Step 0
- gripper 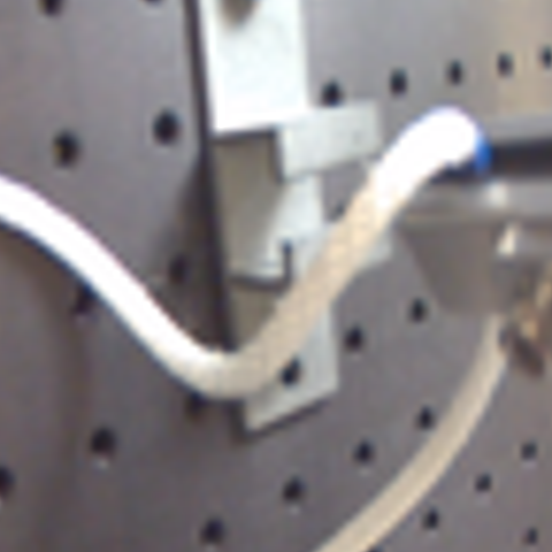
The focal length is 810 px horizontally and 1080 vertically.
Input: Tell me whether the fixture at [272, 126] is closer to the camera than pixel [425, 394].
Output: Yes
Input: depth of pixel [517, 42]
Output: It's 252 mm away.
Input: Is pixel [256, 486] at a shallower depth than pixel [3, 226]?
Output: No
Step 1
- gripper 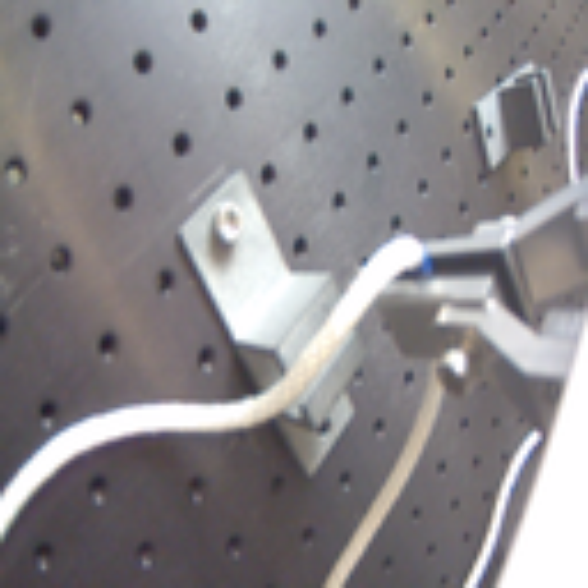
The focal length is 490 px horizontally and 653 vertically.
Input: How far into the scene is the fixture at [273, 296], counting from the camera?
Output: I'd say 170 mm.
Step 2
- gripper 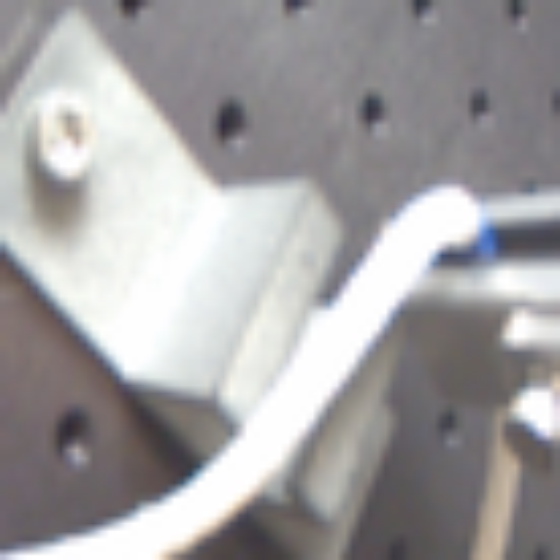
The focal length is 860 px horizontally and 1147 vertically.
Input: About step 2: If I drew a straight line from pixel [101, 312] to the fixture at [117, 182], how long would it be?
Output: Looks like 15 mm.
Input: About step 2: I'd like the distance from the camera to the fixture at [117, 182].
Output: 131 mm or so.
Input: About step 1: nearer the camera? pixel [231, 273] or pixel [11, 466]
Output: Pixel [11, 466] is closer.
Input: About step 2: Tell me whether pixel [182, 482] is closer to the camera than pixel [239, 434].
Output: No
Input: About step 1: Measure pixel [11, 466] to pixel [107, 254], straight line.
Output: 57 mm or so.
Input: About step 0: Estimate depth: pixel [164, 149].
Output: Estimated at 178 mm.
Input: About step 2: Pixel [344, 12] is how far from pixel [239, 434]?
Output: I'd say 75 mm.
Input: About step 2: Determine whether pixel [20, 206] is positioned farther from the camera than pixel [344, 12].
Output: No
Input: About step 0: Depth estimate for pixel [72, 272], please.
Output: It's roughly 166 mm from the lens.
